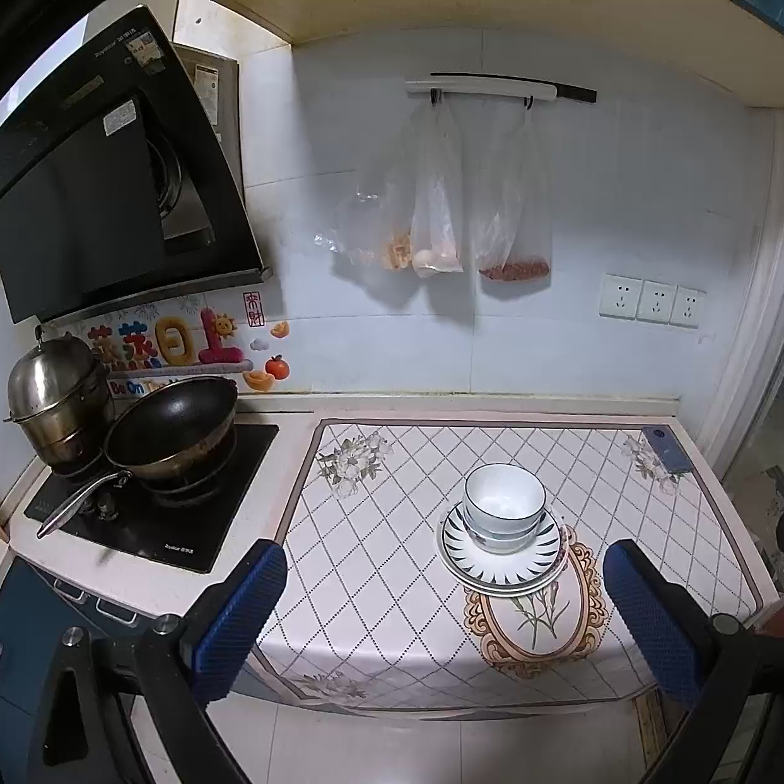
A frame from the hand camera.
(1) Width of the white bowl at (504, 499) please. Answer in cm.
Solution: My estimate is 11.9 centimeters.
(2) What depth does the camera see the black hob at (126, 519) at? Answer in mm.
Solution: It's roughly 599 millimeters from the lens.
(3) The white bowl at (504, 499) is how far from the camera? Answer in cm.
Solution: Looks like 58.2 centimeters.
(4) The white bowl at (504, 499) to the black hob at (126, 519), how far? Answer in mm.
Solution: About 766 millimeters.
